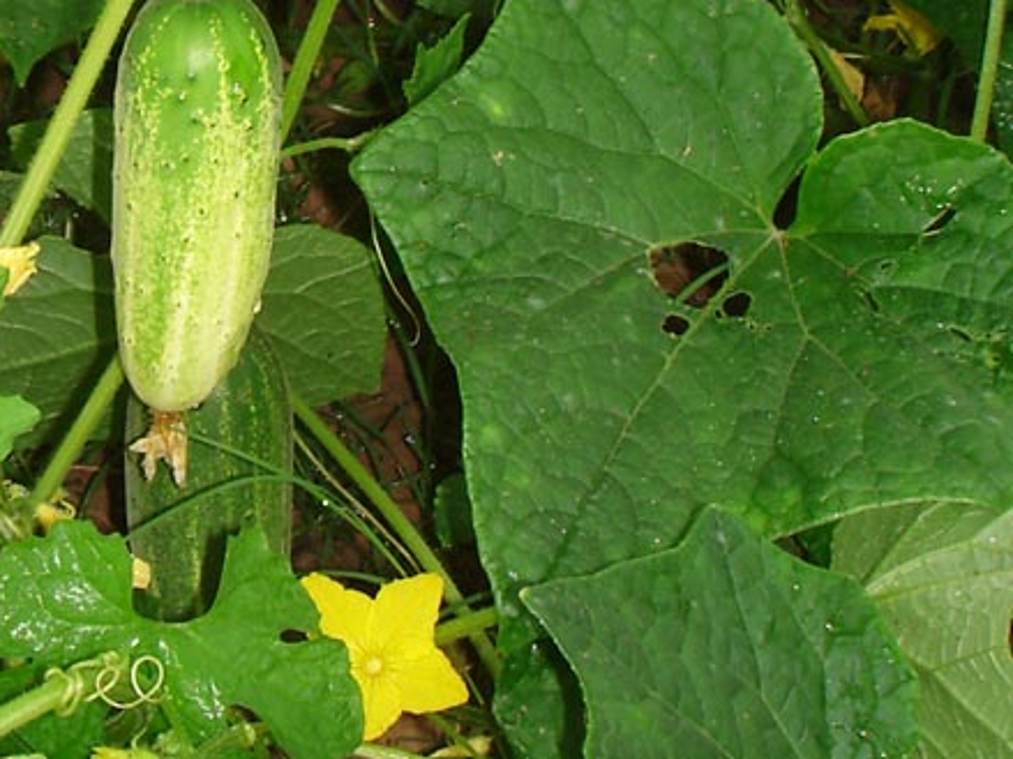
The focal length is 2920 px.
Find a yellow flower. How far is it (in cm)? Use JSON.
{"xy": [391, 647], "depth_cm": 94.9}
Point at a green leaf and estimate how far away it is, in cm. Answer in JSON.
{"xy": [289, 317], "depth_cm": 104.4}
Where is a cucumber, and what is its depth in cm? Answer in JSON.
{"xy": [190, 188], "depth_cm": 82.9}
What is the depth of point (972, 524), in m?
0.87
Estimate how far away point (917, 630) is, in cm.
87.2
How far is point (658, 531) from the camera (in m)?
0.81
